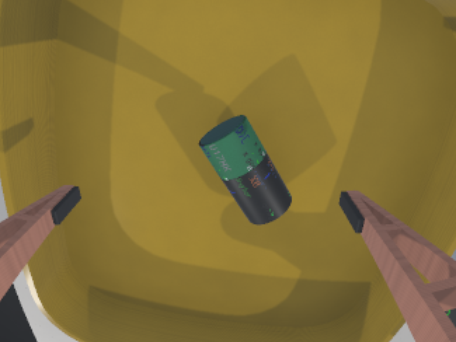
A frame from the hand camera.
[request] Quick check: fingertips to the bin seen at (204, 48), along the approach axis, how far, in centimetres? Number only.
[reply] 5.2
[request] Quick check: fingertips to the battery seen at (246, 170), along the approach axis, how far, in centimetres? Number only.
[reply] 2.8
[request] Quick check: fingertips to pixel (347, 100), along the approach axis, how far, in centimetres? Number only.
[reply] 5.1
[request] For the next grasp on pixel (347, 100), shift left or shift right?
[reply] right
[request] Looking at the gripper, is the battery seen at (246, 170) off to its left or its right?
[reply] right
